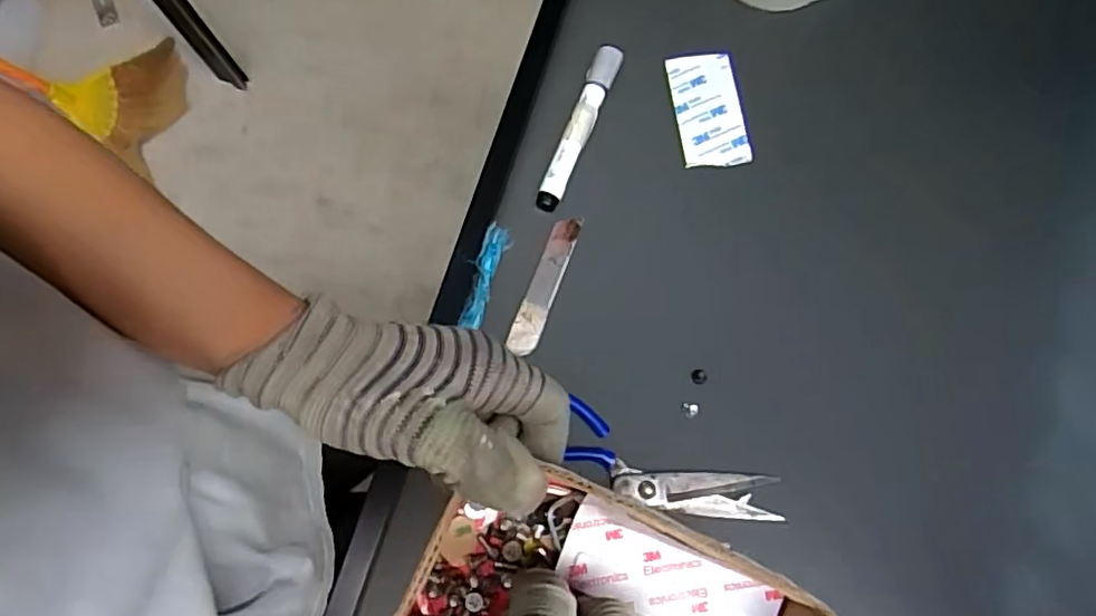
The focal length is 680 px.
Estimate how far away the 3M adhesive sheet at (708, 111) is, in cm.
50.5
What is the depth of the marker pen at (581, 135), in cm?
48.1
